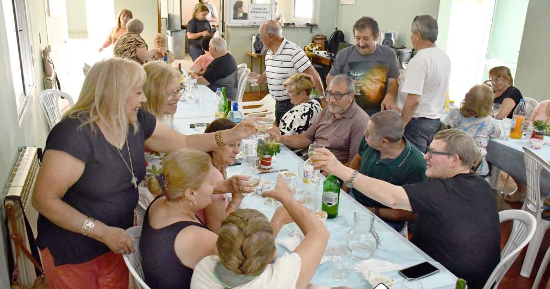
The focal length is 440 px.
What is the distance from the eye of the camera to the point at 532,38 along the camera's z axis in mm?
5445

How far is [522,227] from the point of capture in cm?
213

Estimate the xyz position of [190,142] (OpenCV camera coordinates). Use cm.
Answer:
(-47, -1, 246)

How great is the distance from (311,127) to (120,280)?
2.03m

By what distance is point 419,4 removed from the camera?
6.74 metres

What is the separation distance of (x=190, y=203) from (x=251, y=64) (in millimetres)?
6872

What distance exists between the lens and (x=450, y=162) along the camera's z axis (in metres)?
2.08

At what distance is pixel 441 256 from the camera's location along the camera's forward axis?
2053 millimetres

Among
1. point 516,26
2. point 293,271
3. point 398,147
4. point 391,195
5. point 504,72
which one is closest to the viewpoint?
point 293,271

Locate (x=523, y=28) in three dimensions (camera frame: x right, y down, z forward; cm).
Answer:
(310, -144, 552)

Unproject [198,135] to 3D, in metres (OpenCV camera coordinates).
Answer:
(-0.42, -0.05, 2.46)

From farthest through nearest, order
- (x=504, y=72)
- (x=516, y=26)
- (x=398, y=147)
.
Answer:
(x=516, y=26) > (x=504, y=72) > (x=398, y=147)

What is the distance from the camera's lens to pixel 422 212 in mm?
2047

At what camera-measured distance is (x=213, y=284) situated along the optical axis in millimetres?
1403

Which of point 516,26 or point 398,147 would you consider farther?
point 516,26

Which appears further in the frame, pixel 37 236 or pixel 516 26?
pixel 516 26

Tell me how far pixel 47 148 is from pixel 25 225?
941 mm

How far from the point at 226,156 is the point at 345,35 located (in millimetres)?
6631

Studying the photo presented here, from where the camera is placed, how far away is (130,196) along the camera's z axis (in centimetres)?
196

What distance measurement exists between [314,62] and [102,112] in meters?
6.98

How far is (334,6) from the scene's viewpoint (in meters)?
8.64

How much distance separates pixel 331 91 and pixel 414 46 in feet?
3.32

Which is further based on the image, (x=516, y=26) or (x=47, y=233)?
(x=516, y=26)
